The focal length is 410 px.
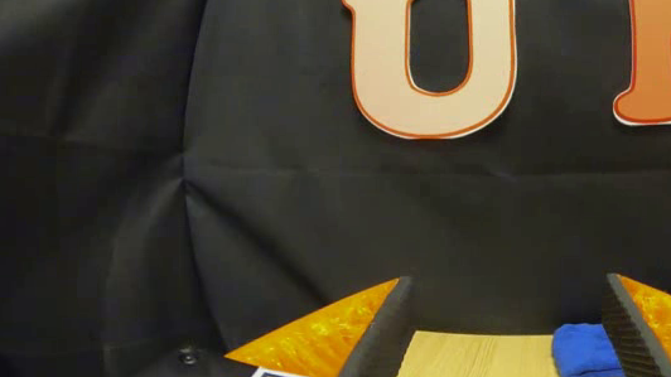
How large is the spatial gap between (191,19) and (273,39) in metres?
0.205

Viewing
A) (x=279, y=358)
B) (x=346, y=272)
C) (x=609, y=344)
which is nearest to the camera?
(x=279, y=358)

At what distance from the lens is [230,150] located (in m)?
0.735

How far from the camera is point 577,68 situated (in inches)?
18.02

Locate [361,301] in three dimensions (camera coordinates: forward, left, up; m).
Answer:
(0.141, -0.006, -0.046)

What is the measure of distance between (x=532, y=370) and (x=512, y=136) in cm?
38.7

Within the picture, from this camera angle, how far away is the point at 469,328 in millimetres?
626

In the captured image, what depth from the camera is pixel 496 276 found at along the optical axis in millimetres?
584

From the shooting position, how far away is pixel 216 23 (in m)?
0.723

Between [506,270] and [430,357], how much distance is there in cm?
19.7

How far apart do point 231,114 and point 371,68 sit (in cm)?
28.6

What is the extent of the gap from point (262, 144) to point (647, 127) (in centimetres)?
61.8

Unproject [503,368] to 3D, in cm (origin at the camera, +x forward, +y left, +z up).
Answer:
(48.6, -20.0, -29.9)

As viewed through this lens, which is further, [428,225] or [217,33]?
[217,33]

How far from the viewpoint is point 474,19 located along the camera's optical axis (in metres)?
0.512

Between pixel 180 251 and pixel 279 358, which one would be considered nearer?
pixel 279 358

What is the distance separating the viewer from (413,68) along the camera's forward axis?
22.61 inches

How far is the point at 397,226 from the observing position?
2.076 ft

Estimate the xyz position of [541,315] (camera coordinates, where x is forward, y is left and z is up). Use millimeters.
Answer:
(568, -306, -250)

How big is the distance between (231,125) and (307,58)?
200 millimetres

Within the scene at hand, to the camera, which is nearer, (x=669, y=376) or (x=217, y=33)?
(x=669, y=376)

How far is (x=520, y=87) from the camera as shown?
1.652 feet

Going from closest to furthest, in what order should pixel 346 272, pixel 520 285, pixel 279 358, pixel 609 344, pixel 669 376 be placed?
pixel 669 376, pixel 279 358, pixel 609 344, pixel 520 285, pixel 346 272
